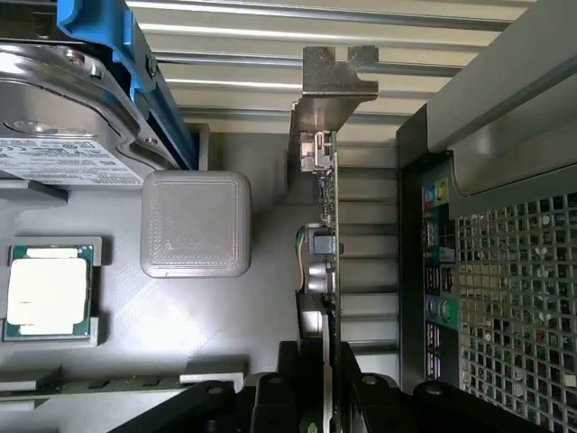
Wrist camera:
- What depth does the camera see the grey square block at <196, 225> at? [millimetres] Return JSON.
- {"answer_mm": 91}
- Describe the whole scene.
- A black gripper at the bottom of the view holds a thin circuit board upright above a grey surface with computer parts on it. To the left are a processor chip, a rounded grey square item and a metal drive with a blue plastic piece. On the right is a computer case with a perforated metal grille and colored ports, and shiny ridged metal runs along the back.
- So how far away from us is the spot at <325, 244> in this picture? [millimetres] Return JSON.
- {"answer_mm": 131}
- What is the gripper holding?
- A circuit board with a metal bracket
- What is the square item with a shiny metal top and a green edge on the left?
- A processor chip
